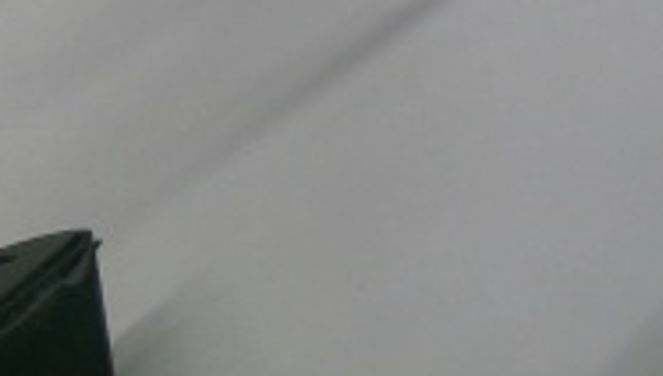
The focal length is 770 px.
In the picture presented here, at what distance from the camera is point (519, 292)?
0.106 m

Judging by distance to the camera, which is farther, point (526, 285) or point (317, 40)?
point (317, 40)

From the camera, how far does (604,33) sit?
0.129m

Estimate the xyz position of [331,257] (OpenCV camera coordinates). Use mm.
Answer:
(0, 10, 111)

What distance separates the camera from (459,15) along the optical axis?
132mm

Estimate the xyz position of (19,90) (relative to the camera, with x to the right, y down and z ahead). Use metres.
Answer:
(-0.048, -0.015, 0.129)

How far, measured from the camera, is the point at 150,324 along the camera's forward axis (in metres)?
0.108

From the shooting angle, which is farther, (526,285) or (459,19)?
(459,19)

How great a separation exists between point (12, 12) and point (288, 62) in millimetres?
47

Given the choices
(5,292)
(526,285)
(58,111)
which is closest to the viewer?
(5,292)

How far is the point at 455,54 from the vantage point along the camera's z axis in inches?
5.04

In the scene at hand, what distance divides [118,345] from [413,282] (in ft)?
0.135

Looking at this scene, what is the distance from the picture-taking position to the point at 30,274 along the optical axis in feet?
0.255

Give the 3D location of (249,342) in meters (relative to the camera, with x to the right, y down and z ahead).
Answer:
(-0.011, 0.021, 0.105)

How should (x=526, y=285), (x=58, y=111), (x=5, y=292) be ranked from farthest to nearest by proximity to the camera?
(x=58, y=111)
(x=526, y=285)
(x=5, y=292)

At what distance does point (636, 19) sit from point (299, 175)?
6.4 cm

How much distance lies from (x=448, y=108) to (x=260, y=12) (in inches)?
1.43

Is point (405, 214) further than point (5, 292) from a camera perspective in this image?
Yes

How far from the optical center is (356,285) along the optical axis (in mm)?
108

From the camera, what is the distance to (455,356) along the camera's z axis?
10.2 centimetres

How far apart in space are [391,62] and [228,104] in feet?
0.089

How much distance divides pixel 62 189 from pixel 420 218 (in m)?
0.053

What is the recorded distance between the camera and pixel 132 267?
112 millimetres
